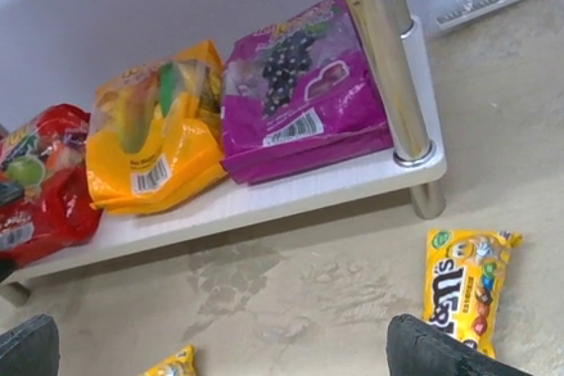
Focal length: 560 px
Getting the purple pouch @ (303,112) to the red pouch @ (46,222) means moving it which way on screen, right or left? Left.
Is the packet @ (465,253) located left or right of the gripper in the camera view? Right.
which way does the purple pouch @ (303,112) move in the image to get to the packet @ (465,253), up or down? Down.
